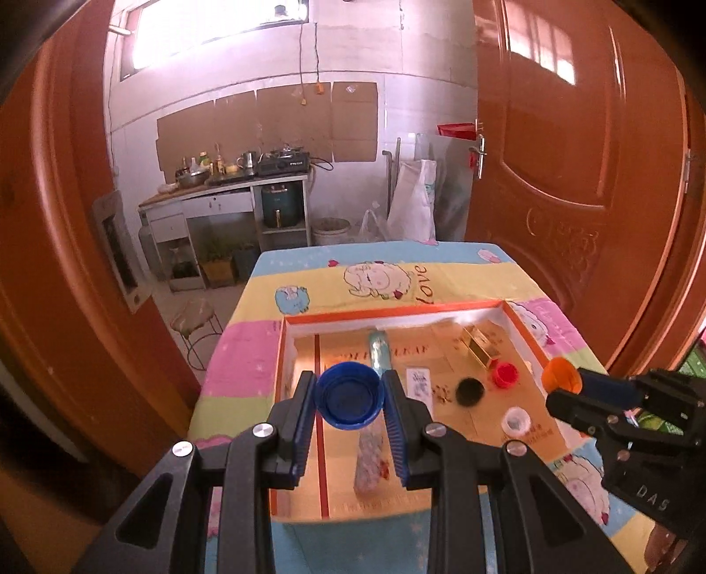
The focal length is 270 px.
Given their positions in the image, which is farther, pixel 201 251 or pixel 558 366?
pixel 201 251

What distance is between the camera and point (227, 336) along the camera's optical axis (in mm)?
335

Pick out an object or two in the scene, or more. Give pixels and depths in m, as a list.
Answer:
- white cap [516,422]: 0.212 m
- gold box [480,348]: 0.284 m
- black cap [470,392]: 0.244 m
- worktop [247,348]: 0.318 m
- orange-rimmed cardboard tray [389,315]: 0.328 m
- blue bottle cap [349,395]: 0.115 m

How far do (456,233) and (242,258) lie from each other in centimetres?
142.3

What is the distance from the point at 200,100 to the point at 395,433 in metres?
2.364

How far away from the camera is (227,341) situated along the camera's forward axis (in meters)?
0.325

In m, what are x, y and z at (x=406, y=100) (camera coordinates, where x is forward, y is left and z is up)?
(1.565, -0.421, 1.564)

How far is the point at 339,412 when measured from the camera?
112 millimetres

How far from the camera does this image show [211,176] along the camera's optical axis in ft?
4.975

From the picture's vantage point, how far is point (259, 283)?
0.442m

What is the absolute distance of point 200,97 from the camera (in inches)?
52.81

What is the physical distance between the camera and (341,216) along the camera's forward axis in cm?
205.2

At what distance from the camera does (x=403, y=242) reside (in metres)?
0.557

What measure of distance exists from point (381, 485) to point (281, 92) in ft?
7.162

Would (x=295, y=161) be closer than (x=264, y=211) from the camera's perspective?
Yes

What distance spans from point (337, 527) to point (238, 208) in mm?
1686

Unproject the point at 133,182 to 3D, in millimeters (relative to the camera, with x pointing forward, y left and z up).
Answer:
(1614, 1916, 1110)

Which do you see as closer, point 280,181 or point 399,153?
point 280,181
